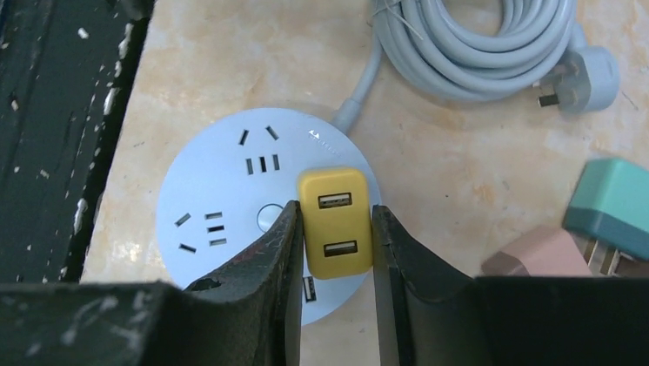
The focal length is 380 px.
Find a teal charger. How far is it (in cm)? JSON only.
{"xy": [622, 196], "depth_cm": 20.0}
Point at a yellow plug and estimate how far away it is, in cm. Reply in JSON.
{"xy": [332, 187], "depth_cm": 13.8}
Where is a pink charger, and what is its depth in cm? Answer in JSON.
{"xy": [543, 254], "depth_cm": 19.6}
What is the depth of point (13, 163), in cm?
19.7
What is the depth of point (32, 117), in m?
0.198
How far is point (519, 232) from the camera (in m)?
0.222
